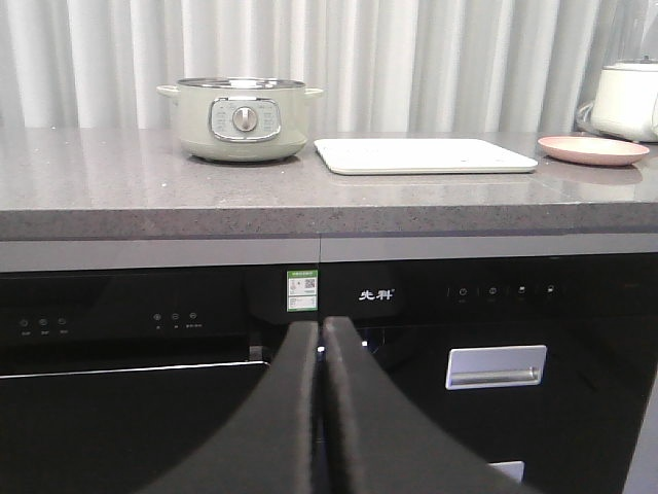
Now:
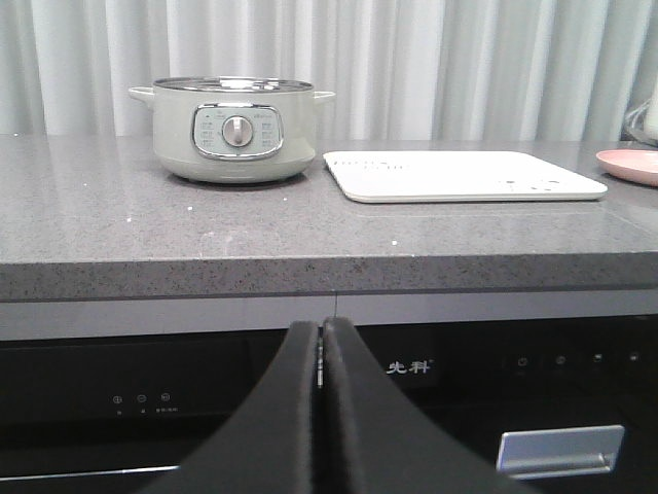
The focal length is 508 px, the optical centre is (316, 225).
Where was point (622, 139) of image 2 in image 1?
[575, 130]
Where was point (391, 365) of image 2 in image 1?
[362, 293]
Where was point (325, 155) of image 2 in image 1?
[316, 142]
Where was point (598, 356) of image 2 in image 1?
[522, 288]
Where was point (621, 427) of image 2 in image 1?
[544, 347]
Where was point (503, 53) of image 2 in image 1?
[468, 57]
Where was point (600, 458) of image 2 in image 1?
[530, 373]
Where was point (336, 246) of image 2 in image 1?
[320, 201]
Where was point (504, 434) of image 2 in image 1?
[451, 350]
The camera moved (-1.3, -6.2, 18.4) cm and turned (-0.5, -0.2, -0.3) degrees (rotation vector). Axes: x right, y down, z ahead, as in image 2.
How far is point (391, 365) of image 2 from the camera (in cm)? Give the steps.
In image 1: (362, 293)
Lens distortion: small
Without the rotation = (362, 293) rotated by (0.5, 0.2, 0.3) degrees = (363, 289)
Parallax in y = 289 - 365 = -76 px
Pixels from centre = 289 - 225 = 64 px
Depth = (focal length * move down - pixels from centre * move ahead) / parallax = (508 * (-6.2) - 64 * 18.4) / (-76) = (-3149.6 - 1177.6) / (-76) = -4327.2 / (-76) = 56.9 cm
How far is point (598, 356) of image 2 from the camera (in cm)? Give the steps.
In image 1: (522, 288)
Lens distortion: small
Without the rotation = (522, 288) rotated by (0.5, 0.2, 0.3) degrees = (524, 285)
Parallax in x = 524 - 598 = -74 px
Pixels from centre = 524 - 316 = 208 px
Depth = (focal length * move right - pixels from centre * move ahead) / parallax = (508 * (-1.3) - 208 * 18.4) / (-74) = (-660.4 - 3827.2) / (-74) = -4487.6 / (-74) = 60.6 cm
